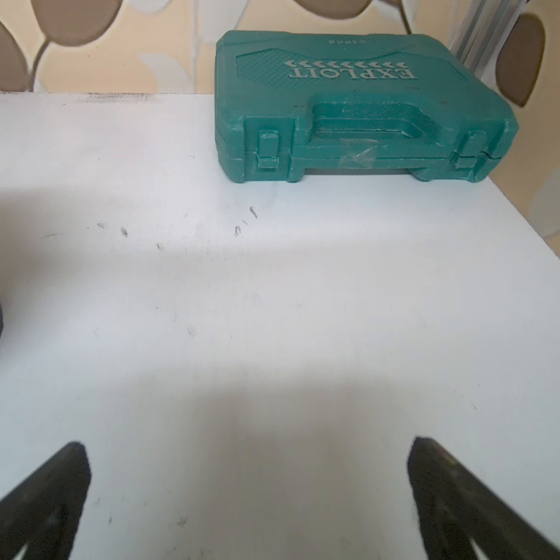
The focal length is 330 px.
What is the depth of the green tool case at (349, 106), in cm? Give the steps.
Physical size ≈ 24.3 cm
Edges: (215, 106), (509, 106)
Apparent size = 509 - 215 = 294 px
Distance from the camera = focal length × physical size / apparent size = 330 × 24.3 / 294 = 27.3 cm
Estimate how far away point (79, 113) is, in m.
0.35
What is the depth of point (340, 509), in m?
0.14
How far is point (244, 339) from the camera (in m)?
0.19
